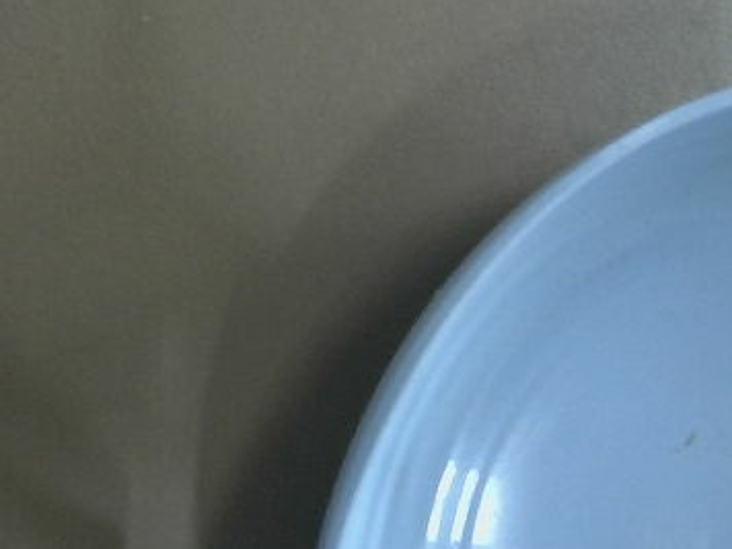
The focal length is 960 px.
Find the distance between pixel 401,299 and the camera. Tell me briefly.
Seen from the camera, pixel 401,299 lies at a depth of 18.4 centimeters.
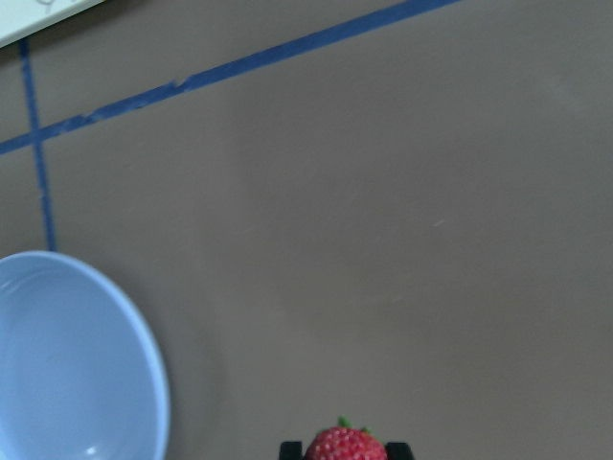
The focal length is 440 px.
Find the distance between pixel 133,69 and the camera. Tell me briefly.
Seen from the camera, pixel 133,69 lies at a depth of 31.2 centimeters.
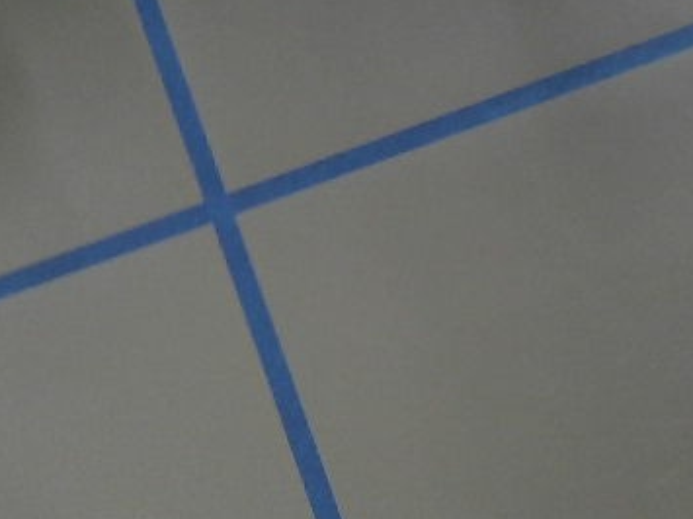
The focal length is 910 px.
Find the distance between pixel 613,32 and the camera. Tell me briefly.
Seen from the camera, pixel 613,32 lies at a depth of 37.9 centimeters.
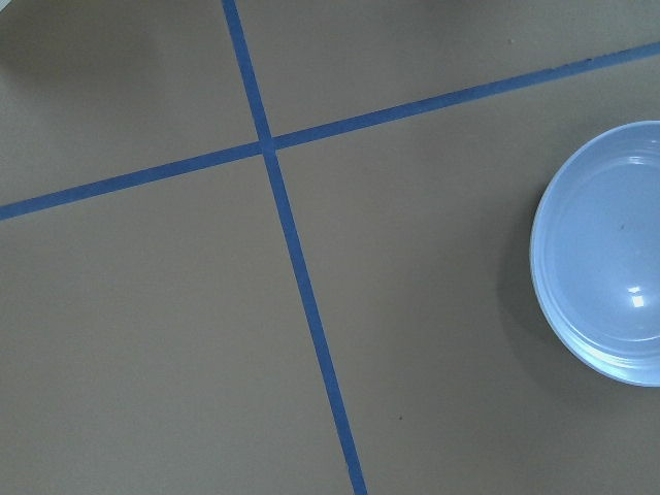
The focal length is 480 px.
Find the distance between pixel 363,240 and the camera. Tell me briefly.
Seen from the camera, pixel 363,240 lies at a depth of 38.2 centimeters.
